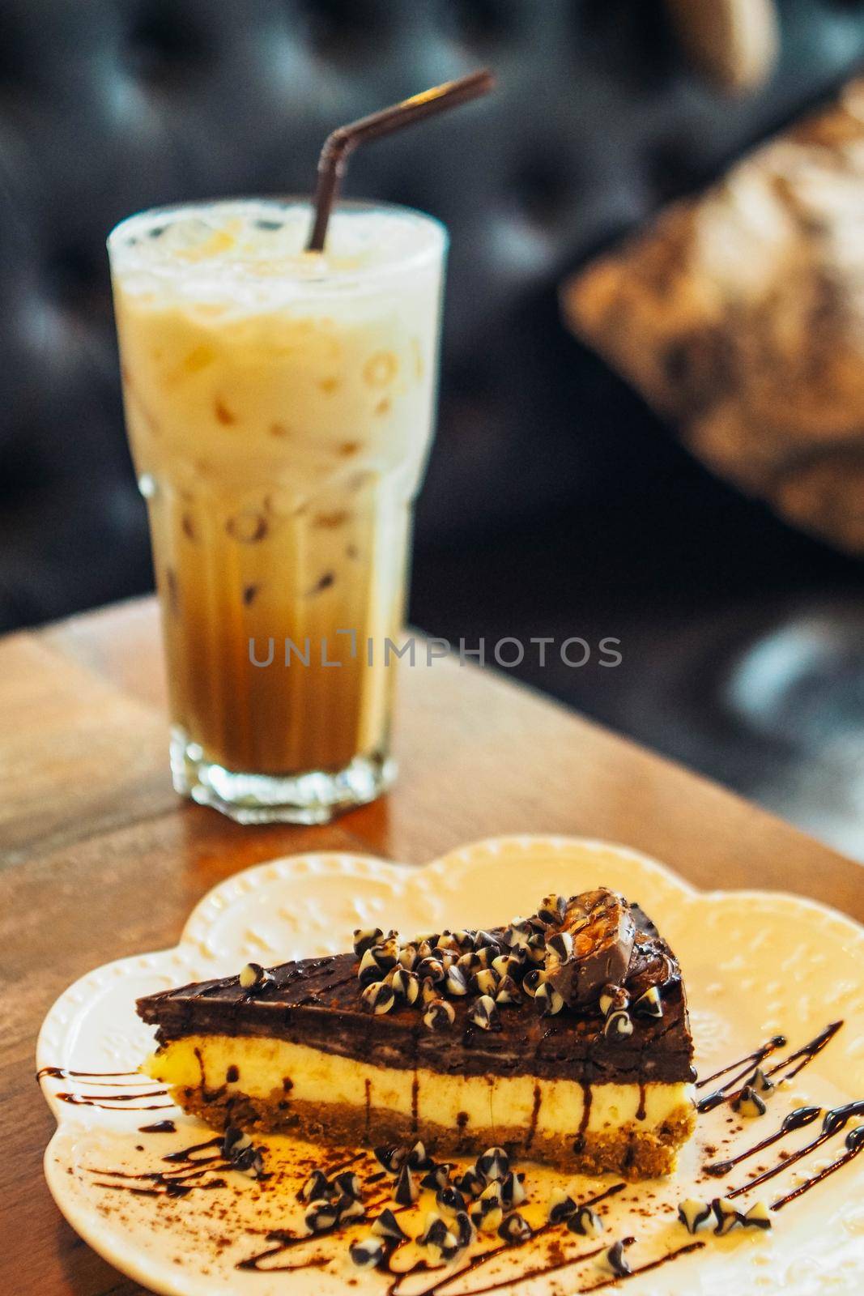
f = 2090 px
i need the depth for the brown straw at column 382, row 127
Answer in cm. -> 50.5cm
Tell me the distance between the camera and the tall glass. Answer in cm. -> 52.4cm
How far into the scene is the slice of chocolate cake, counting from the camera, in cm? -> 43.2cm
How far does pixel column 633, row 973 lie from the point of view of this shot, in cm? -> 43.4cm
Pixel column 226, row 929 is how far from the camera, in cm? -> 48.1cm
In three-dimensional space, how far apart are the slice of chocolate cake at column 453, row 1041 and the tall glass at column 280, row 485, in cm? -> 15.8cm
